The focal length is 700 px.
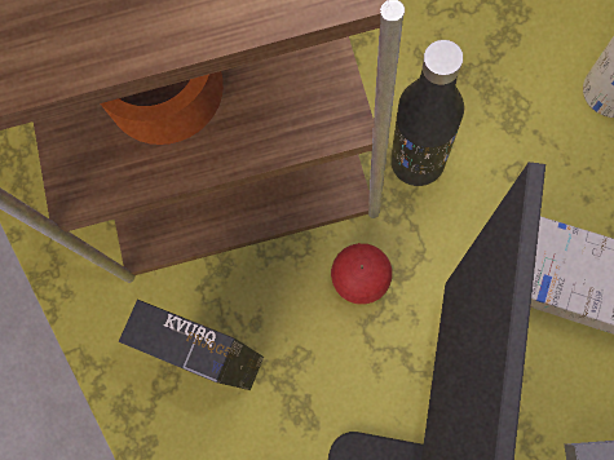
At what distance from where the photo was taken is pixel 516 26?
0.815 m

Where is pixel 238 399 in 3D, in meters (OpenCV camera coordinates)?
(-0.072, 0.177, 0.727)

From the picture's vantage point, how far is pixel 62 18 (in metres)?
0.400

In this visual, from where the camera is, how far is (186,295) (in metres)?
0.760

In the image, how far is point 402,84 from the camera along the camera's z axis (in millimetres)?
806

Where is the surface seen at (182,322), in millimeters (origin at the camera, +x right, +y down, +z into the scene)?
(-100, 75, 563)

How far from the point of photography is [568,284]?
0.695 metres

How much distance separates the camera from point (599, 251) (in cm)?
70.2

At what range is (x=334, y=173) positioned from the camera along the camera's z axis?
76.8 centimetres

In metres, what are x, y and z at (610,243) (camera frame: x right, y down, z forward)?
(0.301, 0.014, 0.703)

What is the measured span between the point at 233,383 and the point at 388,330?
0.633 feet

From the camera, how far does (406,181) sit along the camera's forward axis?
2.523 ft

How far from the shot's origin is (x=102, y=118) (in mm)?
593
